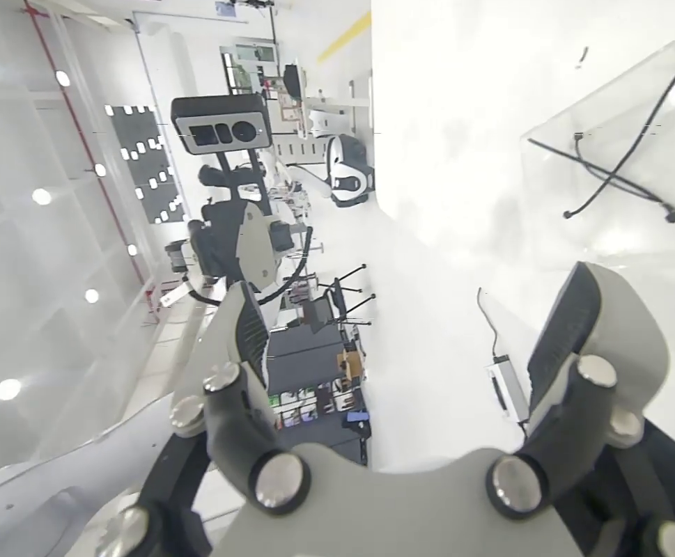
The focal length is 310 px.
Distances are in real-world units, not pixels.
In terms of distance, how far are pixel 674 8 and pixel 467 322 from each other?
65.23 inches

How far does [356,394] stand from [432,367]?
2955 mm

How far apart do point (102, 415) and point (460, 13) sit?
716.5cm

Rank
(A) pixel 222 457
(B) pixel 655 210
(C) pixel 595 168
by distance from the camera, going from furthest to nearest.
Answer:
1. (C) pixel 595 168
2. (B) pixel 655 210
3. (A) pixel 222 457

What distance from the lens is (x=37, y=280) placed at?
18.027 feet

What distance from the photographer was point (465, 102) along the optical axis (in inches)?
11.61

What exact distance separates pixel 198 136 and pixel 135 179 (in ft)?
23.284

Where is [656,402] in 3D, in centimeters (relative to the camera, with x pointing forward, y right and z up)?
(15.8, 19.5, -7.7)

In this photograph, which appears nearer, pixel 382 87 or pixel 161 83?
pixel 382 87

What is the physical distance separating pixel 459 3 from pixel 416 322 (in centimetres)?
229.8

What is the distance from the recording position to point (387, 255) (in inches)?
111.50

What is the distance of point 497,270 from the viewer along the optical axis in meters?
0.291

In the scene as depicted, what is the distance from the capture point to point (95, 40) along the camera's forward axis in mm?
5635

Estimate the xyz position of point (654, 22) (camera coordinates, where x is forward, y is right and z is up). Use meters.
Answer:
(0.124, 0.164, 0.134)

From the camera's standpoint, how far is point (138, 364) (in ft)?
21.783

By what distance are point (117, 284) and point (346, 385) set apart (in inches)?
185.24

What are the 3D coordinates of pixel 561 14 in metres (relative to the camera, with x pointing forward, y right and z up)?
(0.174, 0.151, 0.179)

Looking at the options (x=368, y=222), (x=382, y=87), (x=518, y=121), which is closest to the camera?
(x=518, y=121)

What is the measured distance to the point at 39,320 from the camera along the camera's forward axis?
17.774ft

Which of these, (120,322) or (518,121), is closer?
(518,121)

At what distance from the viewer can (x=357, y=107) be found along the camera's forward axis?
110.68 inches

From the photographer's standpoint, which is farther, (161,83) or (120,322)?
(120,322)

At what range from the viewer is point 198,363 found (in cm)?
10.1
